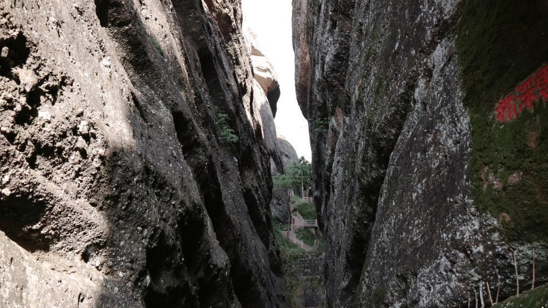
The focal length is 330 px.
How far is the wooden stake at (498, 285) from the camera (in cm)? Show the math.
Endpoints: (497, 268), (497, 303)
True size ≈ 35.5 cm
Size in pixels = 303 - 268 = 35 px
Distance from the camera = focal length × true size / size in pixels = 330 × 35.5 / 35 = 334.7 cm
